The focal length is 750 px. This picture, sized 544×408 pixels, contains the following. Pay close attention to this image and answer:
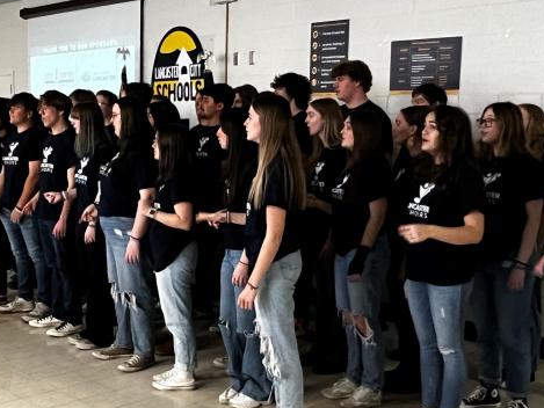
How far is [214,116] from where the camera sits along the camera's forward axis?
523 centimetres

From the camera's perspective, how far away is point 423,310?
3.59 metres

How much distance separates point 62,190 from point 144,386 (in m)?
1.75

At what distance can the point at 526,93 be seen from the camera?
5.24m

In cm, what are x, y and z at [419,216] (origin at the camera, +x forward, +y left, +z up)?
(354, -69, -6)

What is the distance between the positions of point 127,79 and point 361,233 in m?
5.09

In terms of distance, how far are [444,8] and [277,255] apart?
2973 millimetres

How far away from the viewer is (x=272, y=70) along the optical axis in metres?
6.88

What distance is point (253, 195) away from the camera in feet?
11.3

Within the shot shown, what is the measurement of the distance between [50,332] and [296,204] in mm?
2830

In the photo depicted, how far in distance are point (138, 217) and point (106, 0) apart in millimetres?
4875

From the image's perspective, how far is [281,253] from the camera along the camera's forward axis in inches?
138

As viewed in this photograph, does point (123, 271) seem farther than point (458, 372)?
Yes

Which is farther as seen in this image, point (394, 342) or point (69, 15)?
point (69, 15)

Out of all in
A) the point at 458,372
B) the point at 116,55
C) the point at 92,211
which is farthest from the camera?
the point at 116,55

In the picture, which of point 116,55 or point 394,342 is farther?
point 116,55

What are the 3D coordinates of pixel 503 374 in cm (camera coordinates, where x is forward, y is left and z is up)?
(425, -131, -97)

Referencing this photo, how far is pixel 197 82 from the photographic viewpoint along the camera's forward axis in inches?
299

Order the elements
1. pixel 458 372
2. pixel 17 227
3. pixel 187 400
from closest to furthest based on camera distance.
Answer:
pixel 458 372, pixel 187 400, pixel 17 227

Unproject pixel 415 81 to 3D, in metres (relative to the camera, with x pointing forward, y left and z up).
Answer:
(5.82, -1.10, 0.94)

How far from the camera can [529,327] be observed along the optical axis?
4036 millimetres

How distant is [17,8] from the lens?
400 inches

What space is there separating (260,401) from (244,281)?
35.3 inches
